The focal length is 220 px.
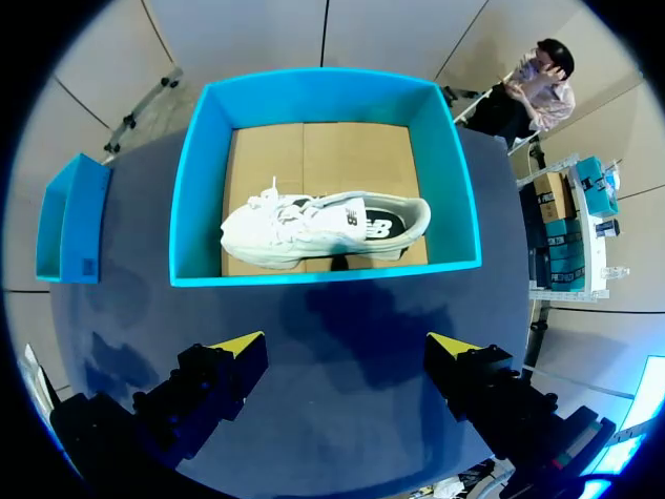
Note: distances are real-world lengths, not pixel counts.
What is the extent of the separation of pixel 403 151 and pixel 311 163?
17.9cm

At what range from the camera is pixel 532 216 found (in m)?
0.987

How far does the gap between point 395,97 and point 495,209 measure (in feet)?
1.059

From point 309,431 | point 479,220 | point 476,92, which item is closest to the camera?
point 309,431

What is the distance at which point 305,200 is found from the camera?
0.268 metres

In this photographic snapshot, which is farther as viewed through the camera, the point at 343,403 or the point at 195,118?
the point at 343,403

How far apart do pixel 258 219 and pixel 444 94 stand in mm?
1783

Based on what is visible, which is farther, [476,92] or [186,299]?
[476,92]

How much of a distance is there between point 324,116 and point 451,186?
10.20 inches

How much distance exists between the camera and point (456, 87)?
1299 millimetres

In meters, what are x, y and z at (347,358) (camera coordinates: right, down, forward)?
(0.023, 0.184, 0.339)

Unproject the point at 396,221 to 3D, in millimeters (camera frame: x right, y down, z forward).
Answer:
(95, -43, 320)

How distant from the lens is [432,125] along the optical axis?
11.81 inches

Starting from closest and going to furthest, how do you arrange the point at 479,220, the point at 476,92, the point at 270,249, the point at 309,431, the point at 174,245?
the point at 174,245, the point at 270,249, the point at 309,431, the point at 479,220, the point at 476,92

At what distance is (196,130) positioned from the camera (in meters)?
0.234

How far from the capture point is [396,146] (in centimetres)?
38.4

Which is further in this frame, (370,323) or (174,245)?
(370,323)

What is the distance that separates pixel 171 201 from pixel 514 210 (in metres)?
0.762

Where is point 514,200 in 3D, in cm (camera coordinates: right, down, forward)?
(44.7, -12.8, 40.2)

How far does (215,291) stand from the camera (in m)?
0.337

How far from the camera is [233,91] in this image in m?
0.262

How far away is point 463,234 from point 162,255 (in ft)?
1.682

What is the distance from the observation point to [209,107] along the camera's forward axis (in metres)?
0.253
